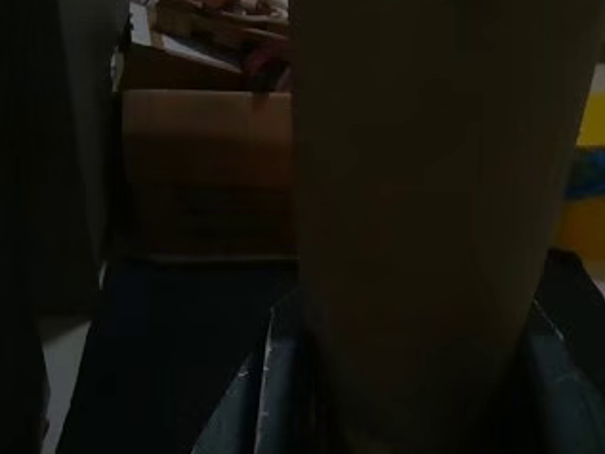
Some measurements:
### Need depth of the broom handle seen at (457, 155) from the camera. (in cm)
6.0 centimeters

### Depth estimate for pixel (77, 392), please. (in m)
1.141 meters

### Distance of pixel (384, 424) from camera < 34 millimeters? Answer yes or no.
no

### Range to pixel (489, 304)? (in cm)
7.1 centimeters

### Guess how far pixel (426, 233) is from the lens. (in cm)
6.4 centimeters

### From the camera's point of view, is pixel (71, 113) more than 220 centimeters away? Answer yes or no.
no

